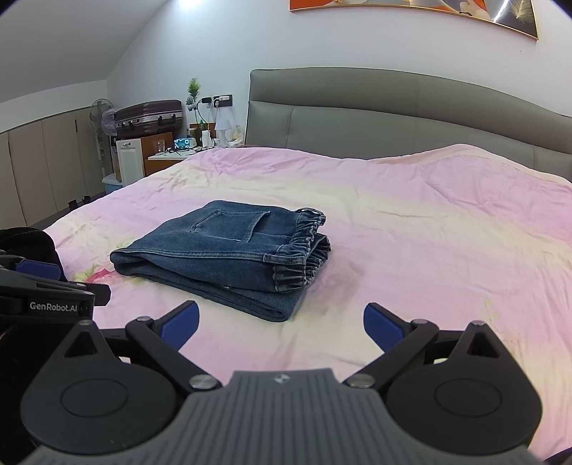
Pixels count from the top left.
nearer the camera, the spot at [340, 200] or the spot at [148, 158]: the spot at [340, 200]
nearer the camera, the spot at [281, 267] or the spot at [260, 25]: the spot at [281, 267]
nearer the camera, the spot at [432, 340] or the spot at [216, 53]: the spot at [432, 340]
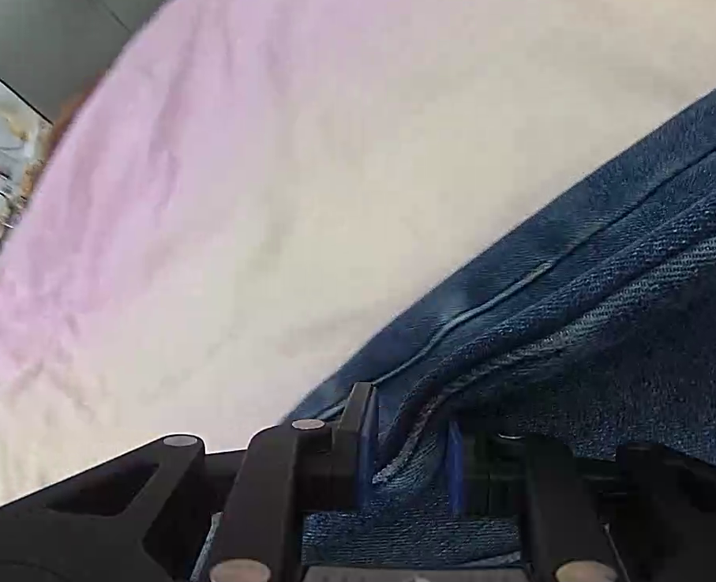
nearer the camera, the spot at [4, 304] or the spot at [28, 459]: the spot at [28, 459]
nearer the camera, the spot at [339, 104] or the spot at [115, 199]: the spot at [339, 104]
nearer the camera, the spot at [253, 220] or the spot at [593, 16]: the spot at [593, 16]
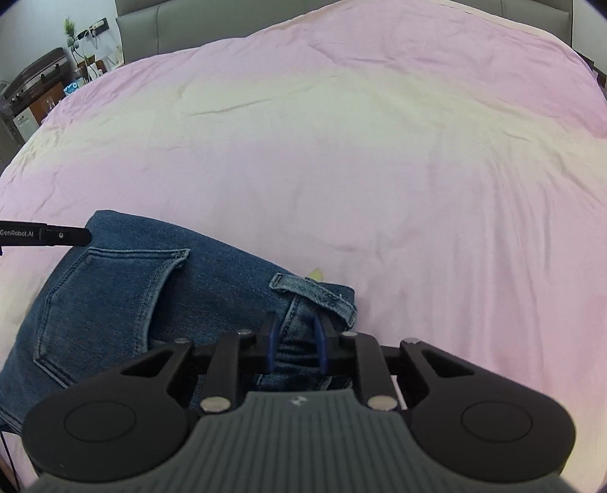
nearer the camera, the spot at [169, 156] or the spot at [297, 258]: the spot at [297, 258]
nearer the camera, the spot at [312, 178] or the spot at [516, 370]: the spot at [516, 370]
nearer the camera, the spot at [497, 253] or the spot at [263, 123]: the spot at [497, 253]
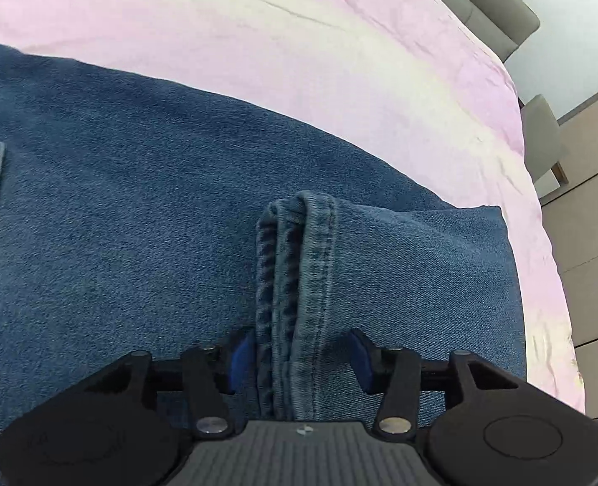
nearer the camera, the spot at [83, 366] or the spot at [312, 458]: the spot at [312, 458]
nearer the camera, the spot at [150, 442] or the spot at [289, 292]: the spot at [150, 442]
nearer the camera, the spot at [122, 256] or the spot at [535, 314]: the spot at [122, 256]
